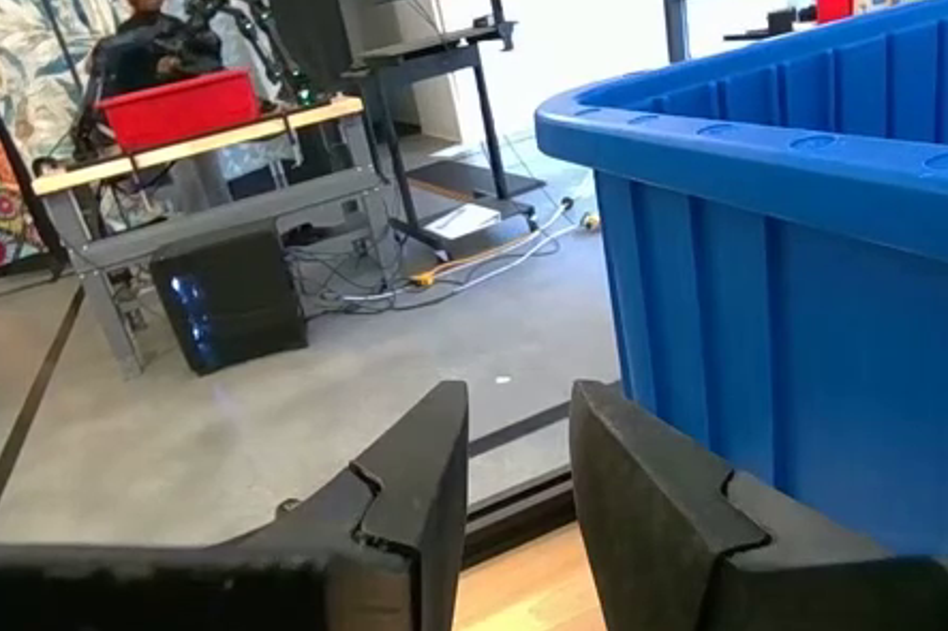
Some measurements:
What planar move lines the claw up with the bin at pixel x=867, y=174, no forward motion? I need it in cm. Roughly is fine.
6 centimetres right, 3 centimetres up.
